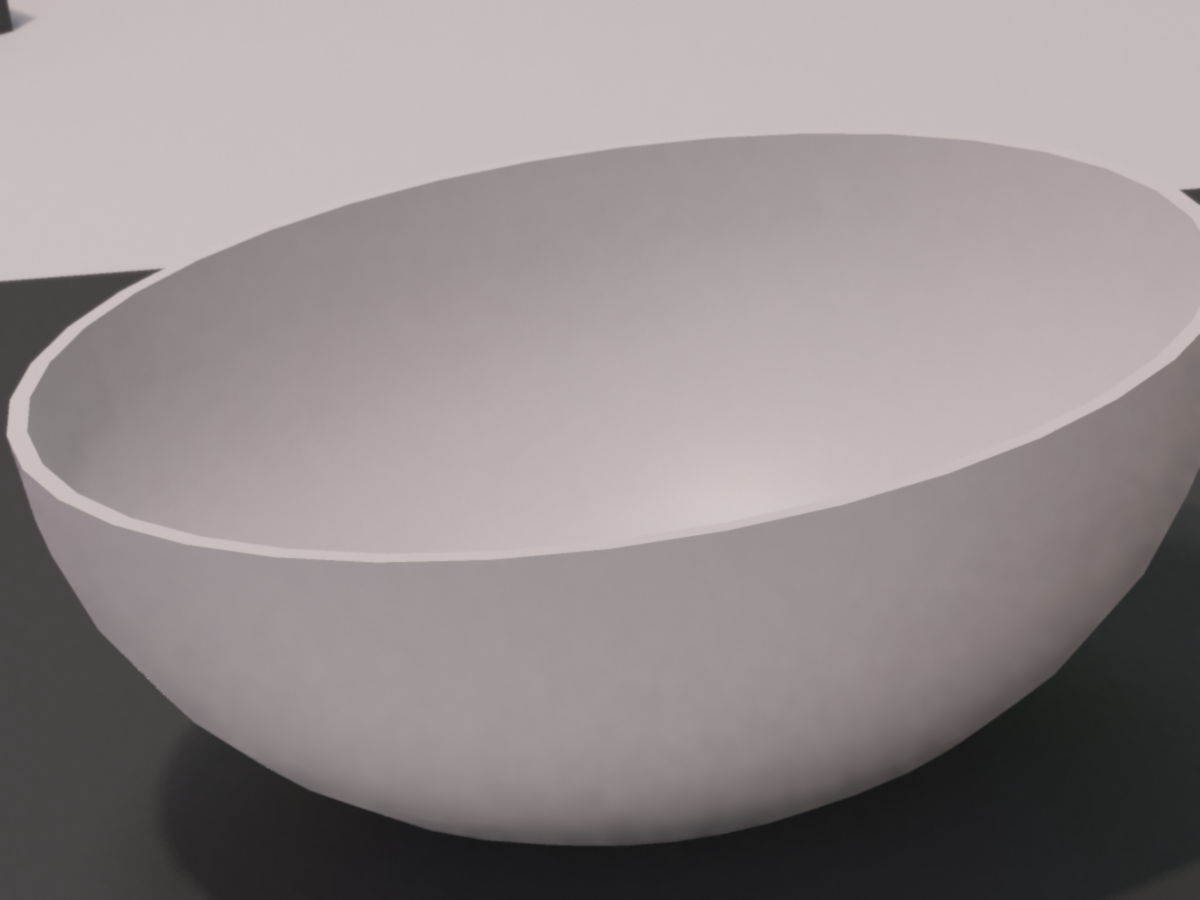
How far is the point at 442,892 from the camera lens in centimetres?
78.2

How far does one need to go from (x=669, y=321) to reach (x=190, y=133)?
30.4 centimetres

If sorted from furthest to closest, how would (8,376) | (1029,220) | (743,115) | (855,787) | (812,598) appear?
(743,115)
(8,376)
(1029,220)
(855,787)
(812,598)

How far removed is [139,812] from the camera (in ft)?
2.70

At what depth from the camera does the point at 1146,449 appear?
29.63 inches

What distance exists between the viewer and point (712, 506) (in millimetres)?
875

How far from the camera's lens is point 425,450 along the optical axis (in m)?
0.88

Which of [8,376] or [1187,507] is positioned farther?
[8,376]

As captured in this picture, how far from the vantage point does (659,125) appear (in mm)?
1127

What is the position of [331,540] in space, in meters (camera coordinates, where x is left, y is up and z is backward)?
(0.043, -0.015, -0.862)

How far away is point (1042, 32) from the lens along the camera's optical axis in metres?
1.15

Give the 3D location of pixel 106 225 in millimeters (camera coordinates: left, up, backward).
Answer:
(102, 47, -1115)

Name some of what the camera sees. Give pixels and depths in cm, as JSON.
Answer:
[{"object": "bowl", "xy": [627, 418], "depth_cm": 88.4}]

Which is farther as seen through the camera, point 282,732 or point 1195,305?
point 1195,305

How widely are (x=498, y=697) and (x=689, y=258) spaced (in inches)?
6.75

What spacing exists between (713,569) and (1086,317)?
0.15 m

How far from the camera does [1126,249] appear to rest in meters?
0.84

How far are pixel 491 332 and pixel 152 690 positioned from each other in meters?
0.08
